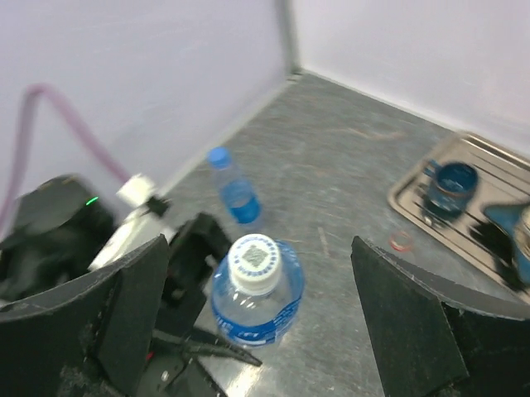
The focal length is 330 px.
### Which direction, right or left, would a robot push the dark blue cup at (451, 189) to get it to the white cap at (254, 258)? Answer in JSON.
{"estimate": "left"}

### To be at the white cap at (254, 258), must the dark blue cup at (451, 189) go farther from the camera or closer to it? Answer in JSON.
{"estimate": "closer"}

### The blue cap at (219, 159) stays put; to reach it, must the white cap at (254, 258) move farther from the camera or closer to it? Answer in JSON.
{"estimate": "farther"}

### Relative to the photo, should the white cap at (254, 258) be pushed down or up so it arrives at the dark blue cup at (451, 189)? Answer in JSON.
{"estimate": "up"}

